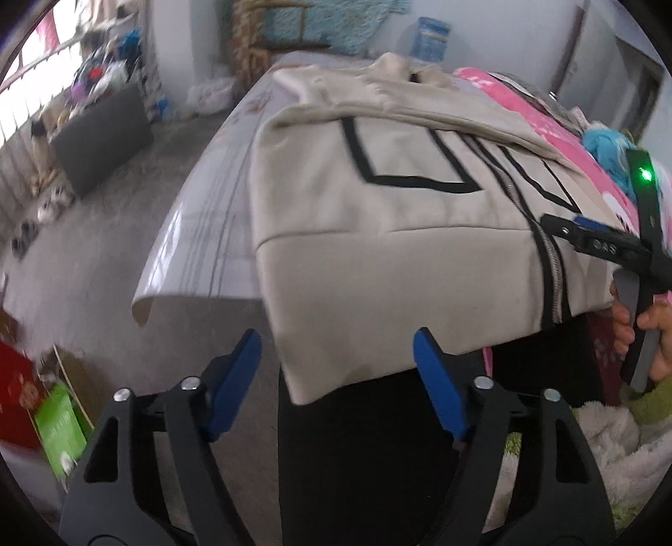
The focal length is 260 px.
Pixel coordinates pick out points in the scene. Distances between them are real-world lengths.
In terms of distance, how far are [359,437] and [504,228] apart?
0.645ft

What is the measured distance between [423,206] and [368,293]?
8.4 cm

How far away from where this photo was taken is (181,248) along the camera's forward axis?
0.145m

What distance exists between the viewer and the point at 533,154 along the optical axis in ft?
1.036

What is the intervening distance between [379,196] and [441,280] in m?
0.075

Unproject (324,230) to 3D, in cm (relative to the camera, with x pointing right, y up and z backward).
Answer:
(-0.8, 2.3, -15.2)

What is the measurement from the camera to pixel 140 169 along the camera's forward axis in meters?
0.931

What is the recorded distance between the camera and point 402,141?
0.244 m

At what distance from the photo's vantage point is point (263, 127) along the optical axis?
0.672ft

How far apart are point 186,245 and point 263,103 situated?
0.245 metres

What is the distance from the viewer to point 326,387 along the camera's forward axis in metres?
0.128

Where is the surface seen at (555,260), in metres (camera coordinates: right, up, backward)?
(0.194, 0.007, -0.171)

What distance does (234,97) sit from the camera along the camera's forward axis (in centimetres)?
131.9

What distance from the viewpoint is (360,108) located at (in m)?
0.263

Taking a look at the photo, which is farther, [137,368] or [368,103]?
[137,368]

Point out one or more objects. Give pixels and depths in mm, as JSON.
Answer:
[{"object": "bed", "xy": [201, 235], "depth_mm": 152}]

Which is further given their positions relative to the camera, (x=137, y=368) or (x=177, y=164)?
(x=177, y=164)

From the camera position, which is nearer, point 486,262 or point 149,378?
point 486,262
